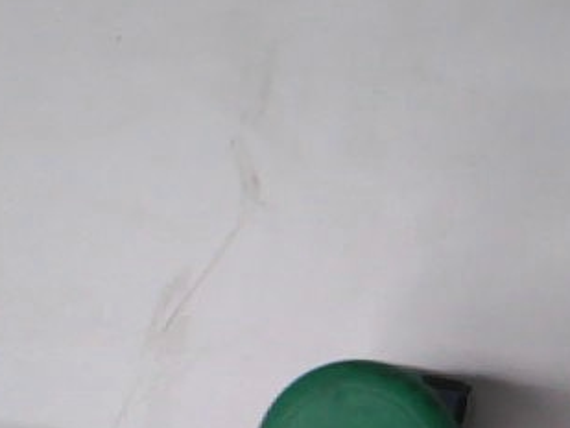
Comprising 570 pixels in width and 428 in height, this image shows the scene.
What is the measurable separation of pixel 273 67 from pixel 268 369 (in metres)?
0.085

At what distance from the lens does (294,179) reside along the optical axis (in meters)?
0.252

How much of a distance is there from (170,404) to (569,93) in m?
0.135

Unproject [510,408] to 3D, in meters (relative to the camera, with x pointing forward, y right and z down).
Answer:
(0.224, 0.057, 0.049)

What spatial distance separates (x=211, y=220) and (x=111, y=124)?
0.042 metres

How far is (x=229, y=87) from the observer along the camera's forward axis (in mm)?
262

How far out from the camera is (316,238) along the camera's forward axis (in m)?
0.246

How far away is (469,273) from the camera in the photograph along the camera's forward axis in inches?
9.22

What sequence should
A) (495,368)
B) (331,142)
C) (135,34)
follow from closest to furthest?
(495,368)
(331,142)
(135,34)

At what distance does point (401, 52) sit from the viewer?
0.252m

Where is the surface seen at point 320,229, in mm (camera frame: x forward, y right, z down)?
(247, 10, 4)

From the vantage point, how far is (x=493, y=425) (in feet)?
0.735

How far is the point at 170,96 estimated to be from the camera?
26.6 centimetres

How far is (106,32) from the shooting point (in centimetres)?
27.6

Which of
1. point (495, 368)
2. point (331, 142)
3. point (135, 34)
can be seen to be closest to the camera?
point (495, 368)

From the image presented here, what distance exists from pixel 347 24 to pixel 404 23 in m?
0.016

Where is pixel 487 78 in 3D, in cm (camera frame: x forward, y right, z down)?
(24.4, 5.5, -3.6)

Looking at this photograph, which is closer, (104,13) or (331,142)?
(331,142)

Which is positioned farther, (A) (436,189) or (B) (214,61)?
(B) (214,61)

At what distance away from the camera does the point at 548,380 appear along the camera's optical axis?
22.3 centimetres

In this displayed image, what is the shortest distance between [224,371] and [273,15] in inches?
4.00

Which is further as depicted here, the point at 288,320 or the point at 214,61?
the point at 214,61

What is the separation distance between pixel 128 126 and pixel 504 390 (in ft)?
0.424
